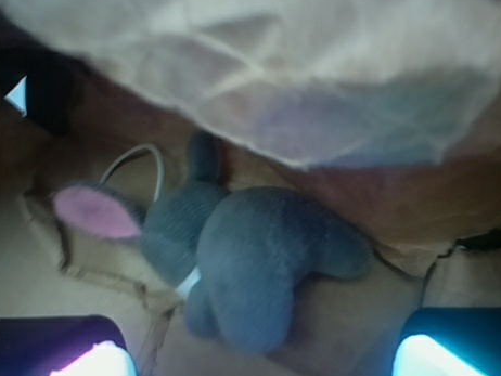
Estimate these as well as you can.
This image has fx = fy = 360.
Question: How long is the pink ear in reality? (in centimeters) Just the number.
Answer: 2.7

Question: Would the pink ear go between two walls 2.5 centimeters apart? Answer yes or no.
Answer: Yes.

